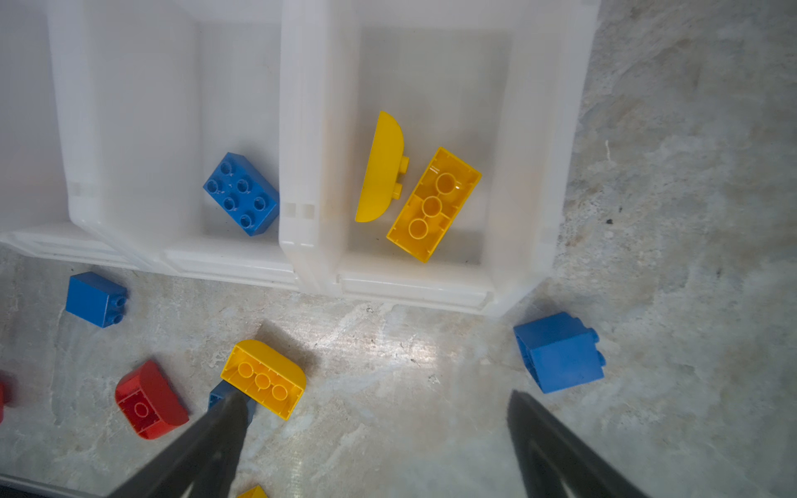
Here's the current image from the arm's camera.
Operator: A horizontal scan of the image sees the blue lego at (563, 358) before the small blue studded plastic brick at (95, 296). At which edge, right or left, does the scan finish?
Robot: left
Operator: If I drag the small blue studded plastic brick at (95, 296) straight toward the blue lego at (563, 358), which way does it move in the image, right or left?
Robot: right
